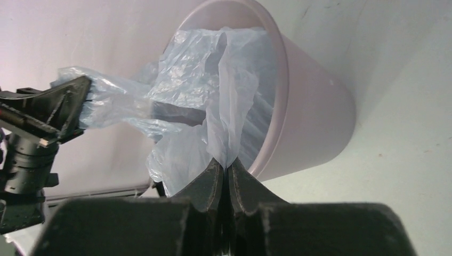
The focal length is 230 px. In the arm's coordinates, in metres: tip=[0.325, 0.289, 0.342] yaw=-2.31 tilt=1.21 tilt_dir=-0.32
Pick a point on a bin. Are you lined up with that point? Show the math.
Bin: pixel (314, 122)
Going straight down, the gripper lands at: (372, 156)
Error right in the picture ≈ -0.012 m
Error up in the picture ≈ 0.039 m
Picture right, in the arm's axes = (cos(yaw), sin(yaw)) = (cos(-2.31), sin(-2.31)) = (-0.674, -0.739)
Picture up, in the arm's axes = (-sin(yaw), cos(yaw)) = (0.739, -0.674)
Move = error right × picture right + error up × picture up = -0.012 × (-0.674, -0.739) + 0.039 × (0.739, -0.674) = (0.037, -0.017) m
New position = tip + move = (0.325, 0.289) + (0.037, -0.017) = (0.362, 0.272) m
Distance to move = √(0.037² + (-0.017)²) = 0.041 m
Lined up (within 0.02 m)? 0.041 ≥ 0.02, so no
